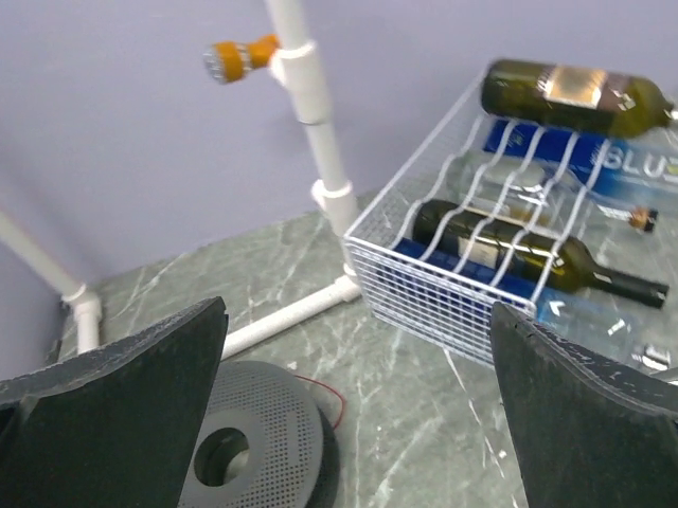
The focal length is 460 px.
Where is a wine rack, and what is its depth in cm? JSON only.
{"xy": [434, 302], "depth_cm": 47.3}
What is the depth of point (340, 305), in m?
0.60
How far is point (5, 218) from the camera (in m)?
0.54
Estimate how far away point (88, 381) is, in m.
0.08
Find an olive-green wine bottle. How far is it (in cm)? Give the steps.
Position in the image: (596, 101)
Opposite edges: (608, 136), (619, 73)
Size in the image = √((619 − 608)² + (136 − 73)²) = 64 px
Actual size ≈ 7.0 cm
Distance = focal length × actual size / size in the image = 460 × 7.0 / 64 = 50.3 cm
